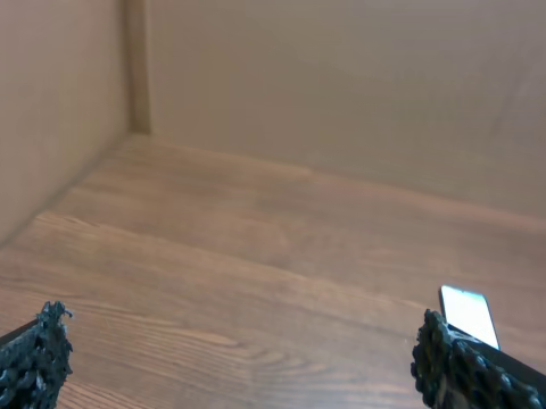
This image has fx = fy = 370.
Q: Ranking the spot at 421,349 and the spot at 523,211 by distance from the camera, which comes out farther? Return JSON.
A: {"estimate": "spot at 523,211"}
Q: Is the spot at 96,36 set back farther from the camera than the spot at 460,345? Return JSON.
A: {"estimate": true}
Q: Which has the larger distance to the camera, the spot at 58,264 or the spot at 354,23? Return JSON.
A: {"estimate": "spot at 354,23"}
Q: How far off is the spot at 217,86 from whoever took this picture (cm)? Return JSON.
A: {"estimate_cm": 90.3}
